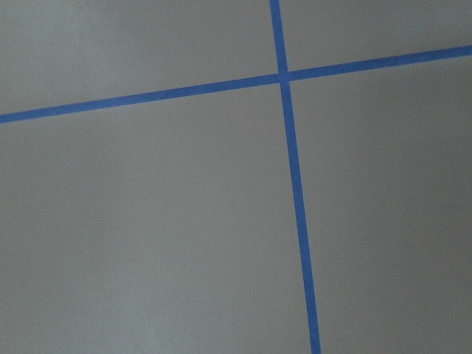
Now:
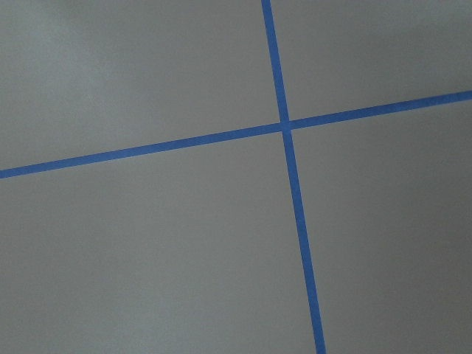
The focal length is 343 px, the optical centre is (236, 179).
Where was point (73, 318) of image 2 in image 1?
[61, 271]
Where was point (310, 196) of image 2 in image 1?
[306, 150]
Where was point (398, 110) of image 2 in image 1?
[399, 63]
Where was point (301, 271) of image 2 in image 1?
[294, 226]
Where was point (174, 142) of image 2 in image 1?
[167, 92]
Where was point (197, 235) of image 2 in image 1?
[189, 188]
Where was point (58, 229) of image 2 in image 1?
[45, 180]
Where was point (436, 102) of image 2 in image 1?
[438, 57]
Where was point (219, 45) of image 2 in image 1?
out of view
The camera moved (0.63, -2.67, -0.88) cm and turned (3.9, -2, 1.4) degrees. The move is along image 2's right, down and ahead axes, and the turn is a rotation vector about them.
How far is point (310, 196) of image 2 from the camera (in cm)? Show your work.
Same point in image 1: (306, 150)
Lens distortion: small
Without the rotation = (306, 150) rotated by (-3.9, 2, -1.4) degrees = (318, 171)
Shift in y = 171 - 196 = -25 px
Pixels from centre = 171 - 179 = -8 px
Depth = (focal length · move down - pixels from centre · move ahead) / shift = (343 · (-2.67) - (-8) · (-0.88)) / (-25) = (-915.81 - 7.04) / (-25) = -922.85 / (-25) = 36.9 cm
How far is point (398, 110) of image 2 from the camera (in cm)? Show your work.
Same point in image 1: (399, 63)
Lens distortion: small
Without the rotation = (399, 63) rotated by (-3.9, 2, -1.4) degrees = (408, 83)
Shift in y = 83 - 110 = -27 px
Pixels from centre = 83 - 179 = -96 px
Depth = (focal length · move down - pixels from centre · move ahead) / shift = (343 · (-2.67) - (-96) · (-0.88)) / (-27) = (-915.81 - 84.48) / (-27) = -1000.29 / (-27) = 37.0 cm
